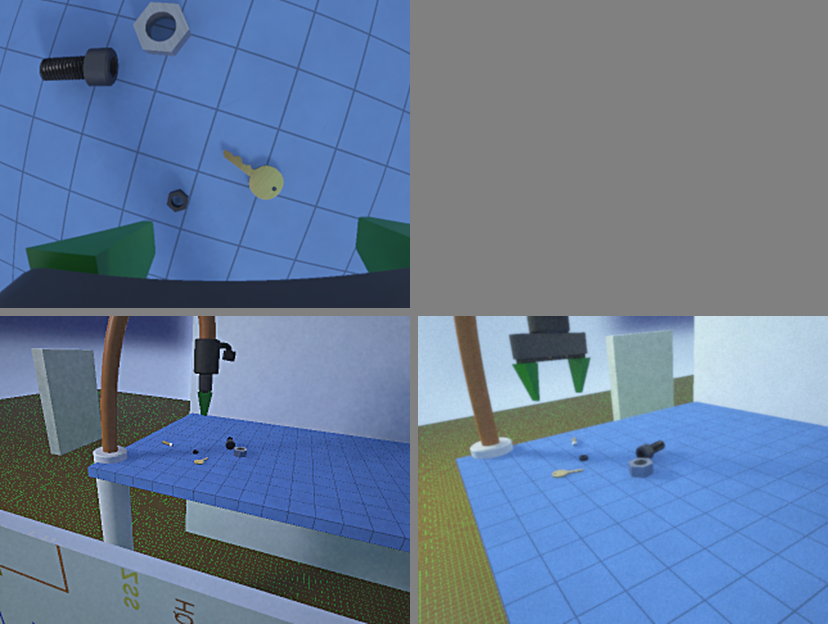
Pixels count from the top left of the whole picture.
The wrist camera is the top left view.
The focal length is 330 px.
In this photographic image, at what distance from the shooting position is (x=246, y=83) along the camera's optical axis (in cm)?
26.1

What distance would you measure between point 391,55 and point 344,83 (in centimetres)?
5.6

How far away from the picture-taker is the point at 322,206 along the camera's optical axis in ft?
0.887

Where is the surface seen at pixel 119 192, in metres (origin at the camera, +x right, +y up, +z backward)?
(-0.074, -0.033, -0.278)

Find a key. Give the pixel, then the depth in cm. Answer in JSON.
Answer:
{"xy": [258, 177], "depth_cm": 26.6}

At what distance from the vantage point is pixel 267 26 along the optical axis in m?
0.254

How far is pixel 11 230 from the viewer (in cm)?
29.0

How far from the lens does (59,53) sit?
0.265m

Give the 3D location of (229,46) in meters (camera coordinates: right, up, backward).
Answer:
(0.019, 0.087, -0.258)

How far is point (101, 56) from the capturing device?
0.770 ft

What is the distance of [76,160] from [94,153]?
19mm

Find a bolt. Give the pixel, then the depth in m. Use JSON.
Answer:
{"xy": [83, 68], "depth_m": 0.243}

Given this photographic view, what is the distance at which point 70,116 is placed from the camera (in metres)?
0.272

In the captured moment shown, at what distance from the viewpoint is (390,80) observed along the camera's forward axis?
25.3cm

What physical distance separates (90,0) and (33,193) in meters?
0.182

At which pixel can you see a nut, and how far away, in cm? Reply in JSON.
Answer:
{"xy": [172, 204], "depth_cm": 27.2}
